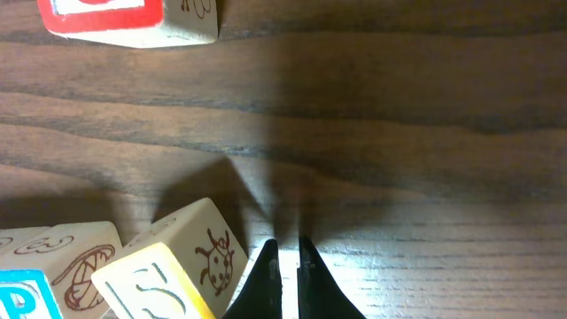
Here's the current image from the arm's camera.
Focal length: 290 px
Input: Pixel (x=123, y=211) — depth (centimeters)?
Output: 11.1 cm.
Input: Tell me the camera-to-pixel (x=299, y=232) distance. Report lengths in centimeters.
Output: 10.0 cm.
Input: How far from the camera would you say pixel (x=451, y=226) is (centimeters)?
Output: 9.1 cm.
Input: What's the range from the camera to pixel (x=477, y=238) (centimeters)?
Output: 9.0 cm.
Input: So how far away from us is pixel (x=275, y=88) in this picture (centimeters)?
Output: 8.9 cm.
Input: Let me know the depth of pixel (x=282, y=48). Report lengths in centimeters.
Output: 8.6 cm.
